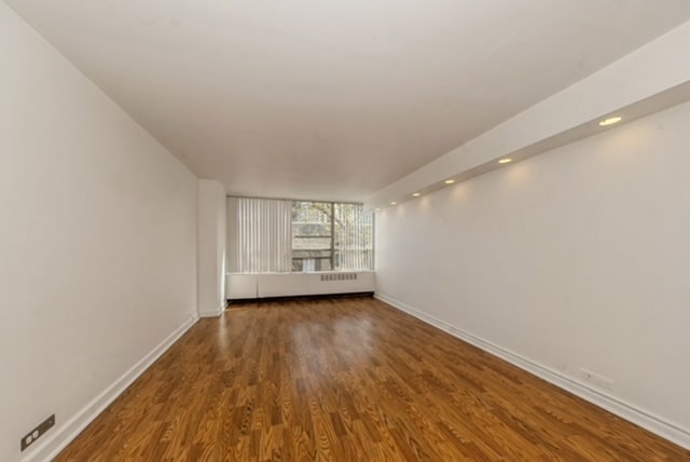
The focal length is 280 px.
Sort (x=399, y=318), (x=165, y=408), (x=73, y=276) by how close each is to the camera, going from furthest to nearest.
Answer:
(x=399, y=318)
(x=165, y=408)
(x=73, y=276)

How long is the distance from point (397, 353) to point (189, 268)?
3.46m

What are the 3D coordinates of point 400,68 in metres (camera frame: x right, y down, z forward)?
(0.39, -1.13, 1.97)

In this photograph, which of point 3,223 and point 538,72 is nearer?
point 3,223

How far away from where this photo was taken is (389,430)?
2.04m

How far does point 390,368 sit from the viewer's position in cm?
305

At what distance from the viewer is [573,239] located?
2621 mm

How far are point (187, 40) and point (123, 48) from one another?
0.45 meters

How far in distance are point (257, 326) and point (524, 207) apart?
4.22 meters

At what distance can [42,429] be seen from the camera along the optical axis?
1.69 metres

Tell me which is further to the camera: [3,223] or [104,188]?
[104,188]

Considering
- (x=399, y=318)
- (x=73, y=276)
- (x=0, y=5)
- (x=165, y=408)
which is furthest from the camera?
(x=399, y=318)

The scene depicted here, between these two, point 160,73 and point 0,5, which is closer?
point 0,5

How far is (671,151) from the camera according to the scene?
6.54 feet

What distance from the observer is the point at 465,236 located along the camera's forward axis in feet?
13.4

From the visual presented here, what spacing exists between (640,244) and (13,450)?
13.8ft

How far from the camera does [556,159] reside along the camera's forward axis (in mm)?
2785

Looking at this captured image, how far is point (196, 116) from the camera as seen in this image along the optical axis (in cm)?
267

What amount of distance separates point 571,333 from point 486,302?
1059mm

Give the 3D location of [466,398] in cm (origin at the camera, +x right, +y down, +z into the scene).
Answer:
(106, 146, 246)

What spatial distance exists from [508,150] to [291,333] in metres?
3.74

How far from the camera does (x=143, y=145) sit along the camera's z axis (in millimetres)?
2984

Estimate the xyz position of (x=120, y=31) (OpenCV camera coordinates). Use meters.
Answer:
(-1.30, -1.15, 1.62)
